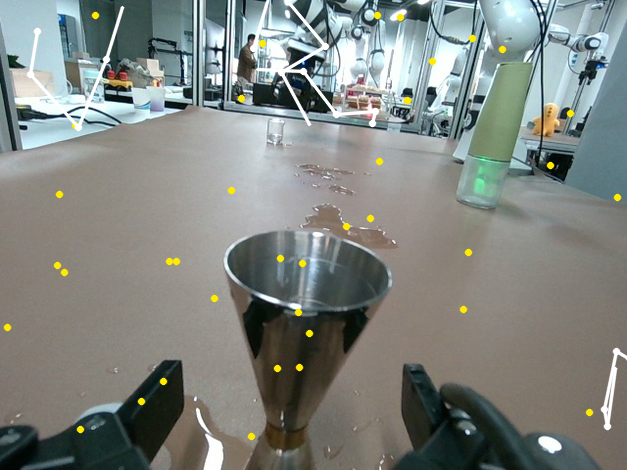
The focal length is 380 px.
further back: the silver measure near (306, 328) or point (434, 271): point (434, 271)
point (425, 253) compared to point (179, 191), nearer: point (425, 253)
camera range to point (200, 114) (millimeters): 1470
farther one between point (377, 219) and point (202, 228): point (377, 219)
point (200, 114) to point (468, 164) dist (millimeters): 1137
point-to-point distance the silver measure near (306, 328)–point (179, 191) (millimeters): 501
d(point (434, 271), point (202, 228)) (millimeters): 258
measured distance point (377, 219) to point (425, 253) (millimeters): 109
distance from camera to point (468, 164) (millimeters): 664
